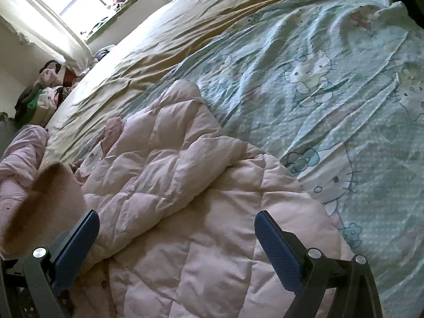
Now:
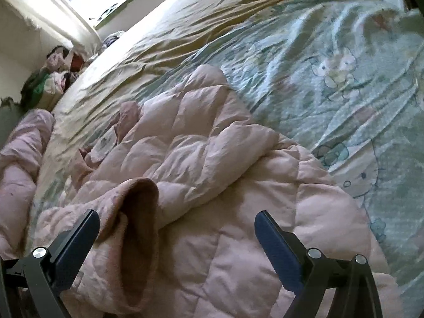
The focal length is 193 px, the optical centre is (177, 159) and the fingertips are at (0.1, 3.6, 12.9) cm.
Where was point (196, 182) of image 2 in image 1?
[166, 193]
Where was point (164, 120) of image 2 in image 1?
[142, 135]
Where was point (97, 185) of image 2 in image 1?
[84, 198]
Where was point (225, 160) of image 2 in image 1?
[192, 172]
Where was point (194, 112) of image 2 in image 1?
[167, 127]
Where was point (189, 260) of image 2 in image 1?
[163, 266]
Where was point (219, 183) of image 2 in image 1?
[186, 193]
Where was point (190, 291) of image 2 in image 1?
[164, 295]
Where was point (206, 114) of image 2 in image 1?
[178, 129]
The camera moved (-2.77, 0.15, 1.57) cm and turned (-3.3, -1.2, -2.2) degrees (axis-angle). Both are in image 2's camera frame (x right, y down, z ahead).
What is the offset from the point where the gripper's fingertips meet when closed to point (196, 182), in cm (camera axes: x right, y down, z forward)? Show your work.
Match in image 1: (166, 193)
Lens distortion: small
With the camera's turn undone = (166, 193) rotated by (3.3, 1.2, 2.2) degrees = (169, 181)
Parallax in x = 169 - 196 = -27 px
Pixels from centre = 169 - 177 = -8 px
Depth = (focal length * move right - pixels from centre * move ahead) / parallax = (193 * (-2.77) - (-8) * 1.57) / (-27) = (-534.61 - (-12.56)) / (-27) = -522.05 / (-27) = 19.3 cm
Right of the camera = (x - centre x) * depth / focal length = (196 - 177) * 19.3 / 193 = 1.9 cm
Down from the camera = (y - centre y) * depth / focal length = (182 - 159) * 19.3 / 193 = 2.3 cm
Offset = (right, down, depth) - fingertips = (1.9, 2.3, 19.3) - (0.1, 3.6, 12.9) = (1.8, -1.3, 6.4) cm
Between the fingers? no
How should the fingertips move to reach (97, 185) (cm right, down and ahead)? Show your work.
Match in image 1: (84, 198)
Lens distortion: too large to triangulate
Estimated depth ~ 30.1 cm
Right of the camera ~ -13.3 cm
Down from the camera ~ 4.4 cm
Offset = (right, down, depth) - fingertips = (-13.3, 4.4, 30.1) - (0.1, 3.6, 12.9) = (-13.4, 0.8, 17.2) cm
Between the fingers? no
